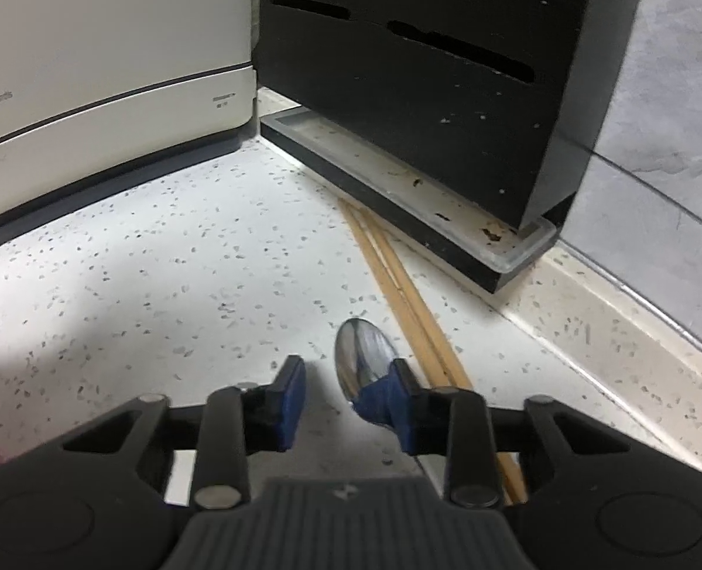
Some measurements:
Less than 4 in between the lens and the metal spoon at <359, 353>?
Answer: no
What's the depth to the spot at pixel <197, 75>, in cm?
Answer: 25.3 cm or so.
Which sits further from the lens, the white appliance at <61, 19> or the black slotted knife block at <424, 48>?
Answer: The white appliance is farther.
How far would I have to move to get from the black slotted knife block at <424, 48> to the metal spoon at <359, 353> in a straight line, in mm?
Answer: approx 110 mm
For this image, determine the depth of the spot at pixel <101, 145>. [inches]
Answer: Maybe 9.3 in.
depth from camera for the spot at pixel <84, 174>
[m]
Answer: The camera is 0.239 m from the spot at pixel <84, 174>.
